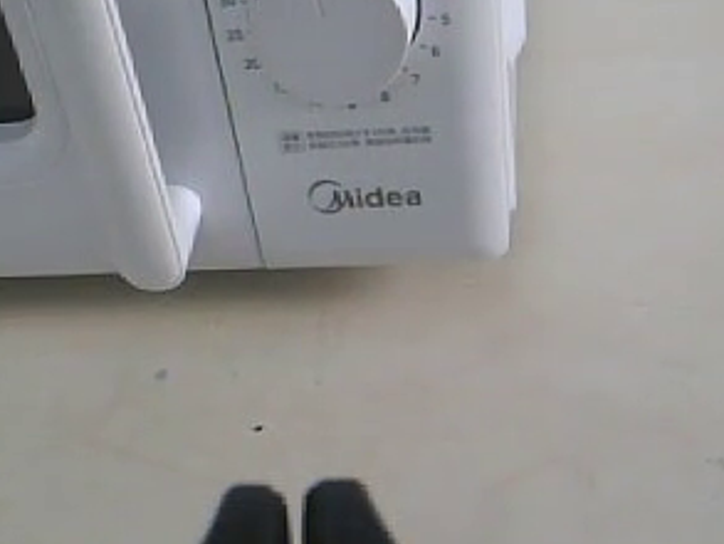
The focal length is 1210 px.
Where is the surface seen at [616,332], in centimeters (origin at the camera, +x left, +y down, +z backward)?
(-7.8, 1.9, -38.0)

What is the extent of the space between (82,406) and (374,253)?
0.104 metres

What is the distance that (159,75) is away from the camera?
364 millimetres

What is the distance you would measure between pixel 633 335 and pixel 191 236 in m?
0.140

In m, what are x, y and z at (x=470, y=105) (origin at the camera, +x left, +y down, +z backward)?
(-0.032, -0.049, -0.357)

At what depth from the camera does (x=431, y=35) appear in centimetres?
34.3

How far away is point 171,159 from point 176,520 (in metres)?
0.115

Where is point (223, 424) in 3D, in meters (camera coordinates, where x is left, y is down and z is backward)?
(0.042, 0.046, -0.366)

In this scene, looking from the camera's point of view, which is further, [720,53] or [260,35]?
[720,53]

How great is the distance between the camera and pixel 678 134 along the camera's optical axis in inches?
18.22

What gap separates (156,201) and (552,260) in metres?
0.135

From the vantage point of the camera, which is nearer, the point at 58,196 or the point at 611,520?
the point at 611,520

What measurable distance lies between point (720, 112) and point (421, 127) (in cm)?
16.1

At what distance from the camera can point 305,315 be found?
40.1cm

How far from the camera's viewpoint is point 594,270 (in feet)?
1.328

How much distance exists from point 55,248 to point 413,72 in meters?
0.140

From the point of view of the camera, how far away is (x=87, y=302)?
0.419 m

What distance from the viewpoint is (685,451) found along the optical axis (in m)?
0.340

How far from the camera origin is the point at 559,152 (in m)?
0.463

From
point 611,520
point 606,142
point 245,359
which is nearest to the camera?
point 611,520

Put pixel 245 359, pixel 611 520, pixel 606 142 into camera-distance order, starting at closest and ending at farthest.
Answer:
pixel 611 520, pixel 245 359, pixel 606 142

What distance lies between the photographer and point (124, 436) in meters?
0.366
